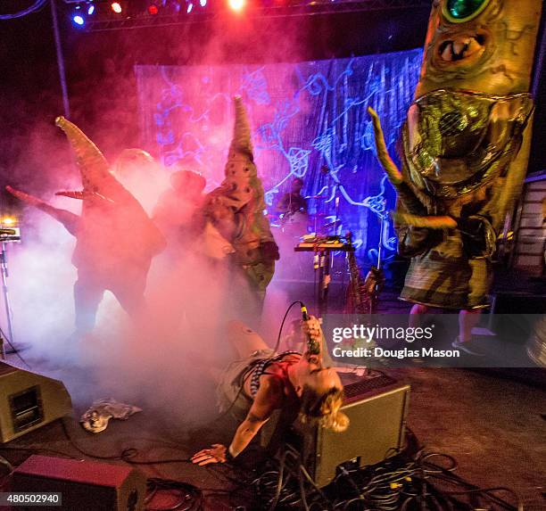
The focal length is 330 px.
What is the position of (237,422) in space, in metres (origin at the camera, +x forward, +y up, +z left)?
(2.77, -1.40, 0.30)

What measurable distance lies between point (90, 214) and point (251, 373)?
103 inches

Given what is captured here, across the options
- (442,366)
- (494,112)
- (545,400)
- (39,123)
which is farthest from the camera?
(39,123)

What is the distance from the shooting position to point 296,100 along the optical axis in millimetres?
8578

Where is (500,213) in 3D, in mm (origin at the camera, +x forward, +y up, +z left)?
(3180, 404, -2190)

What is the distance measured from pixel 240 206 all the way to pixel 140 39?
7.00 meters

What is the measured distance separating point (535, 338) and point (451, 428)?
1.08 meters

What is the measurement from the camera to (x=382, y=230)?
843cm

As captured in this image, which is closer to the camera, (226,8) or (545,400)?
(545,400)

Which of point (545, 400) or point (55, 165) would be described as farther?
point (55, 165)

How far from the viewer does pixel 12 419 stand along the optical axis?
252 cm

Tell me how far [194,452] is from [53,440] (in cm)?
115

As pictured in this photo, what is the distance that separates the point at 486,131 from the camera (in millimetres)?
2828

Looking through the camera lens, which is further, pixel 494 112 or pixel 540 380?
pixel 540 380

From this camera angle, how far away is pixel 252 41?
8305 millimetres

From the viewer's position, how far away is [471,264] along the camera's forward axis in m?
3.45

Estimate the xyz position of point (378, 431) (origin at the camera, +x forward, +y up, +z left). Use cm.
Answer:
(223, -119, -71)

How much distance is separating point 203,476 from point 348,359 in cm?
221

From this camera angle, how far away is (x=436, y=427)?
289 cm

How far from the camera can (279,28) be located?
325 inches

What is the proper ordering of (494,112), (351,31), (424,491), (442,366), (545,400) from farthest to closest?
(351,31)
(442,366)
(545,400)
(494,112)
(424,491)

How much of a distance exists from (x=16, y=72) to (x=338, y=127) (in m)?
6.73

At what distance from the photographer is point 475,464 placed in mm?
2455
